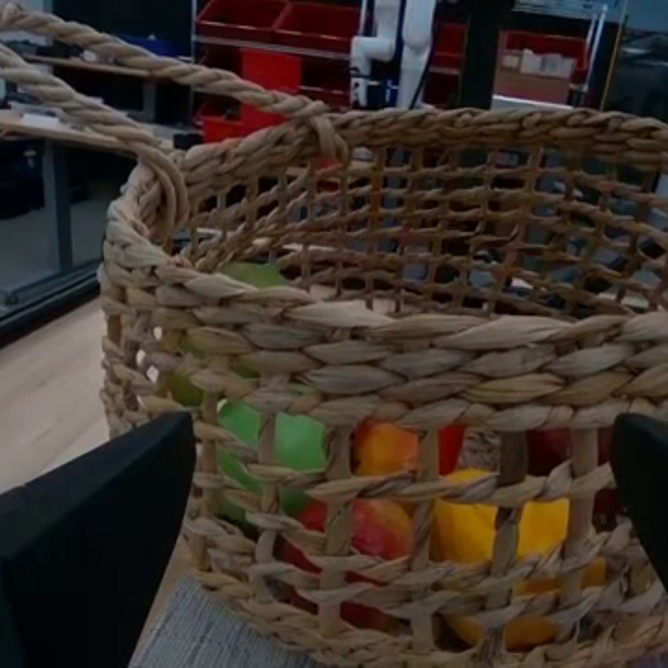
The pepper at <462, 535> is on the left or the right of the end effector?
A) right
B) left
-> A
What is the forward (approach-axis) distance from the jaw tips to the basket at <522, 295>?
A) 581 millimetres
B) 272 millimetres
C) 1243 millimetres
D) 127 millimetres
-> B
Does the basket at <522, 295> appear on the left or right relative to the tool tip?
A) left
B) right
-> B
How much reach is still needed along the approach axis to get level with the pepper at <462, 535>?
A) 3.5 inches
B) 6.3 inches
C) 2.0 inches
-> C
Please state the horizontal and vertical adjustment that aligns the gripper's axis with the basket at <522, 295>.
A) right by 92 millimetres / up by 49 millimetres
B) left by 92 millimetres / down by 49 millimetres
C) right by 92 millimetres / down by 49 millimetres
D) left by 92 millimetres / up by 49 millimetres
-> C
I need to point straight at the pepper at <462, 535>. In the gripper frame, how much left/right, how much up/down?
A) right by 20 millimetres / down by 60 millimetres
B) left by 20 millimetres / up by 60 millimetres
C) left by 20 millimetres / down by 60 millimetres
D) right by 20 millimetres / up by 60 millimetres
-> A
